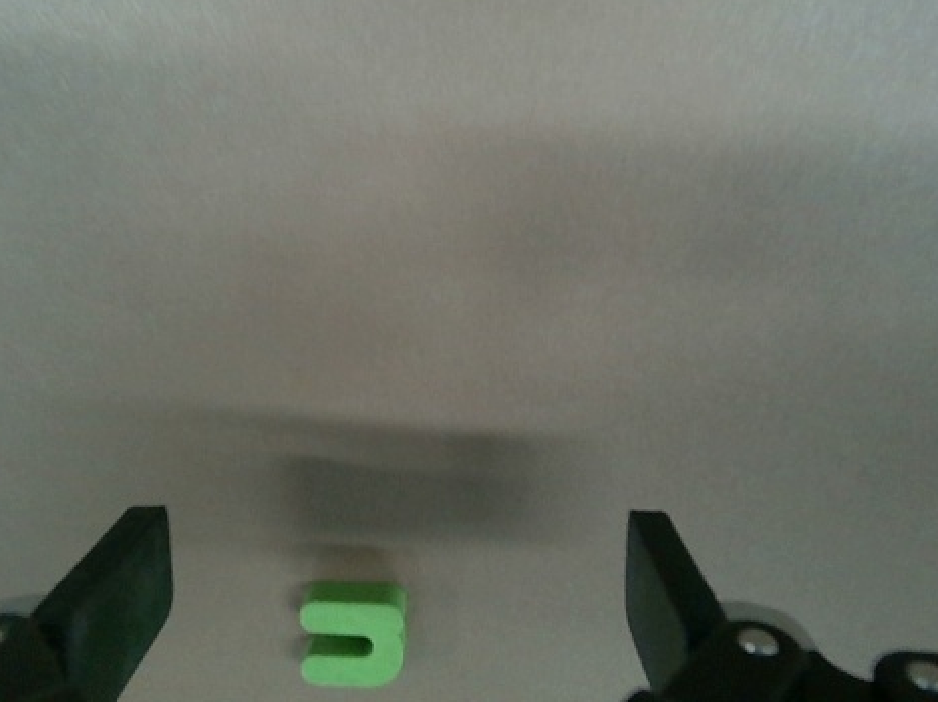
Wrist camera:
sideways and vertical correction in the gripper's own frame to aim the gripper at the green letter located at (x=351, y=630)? left 12mm / down 25mm
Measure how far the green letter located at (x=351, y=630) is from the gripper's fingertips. 30mm
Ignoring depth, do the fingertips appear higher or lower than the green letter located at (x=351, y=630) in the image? higher
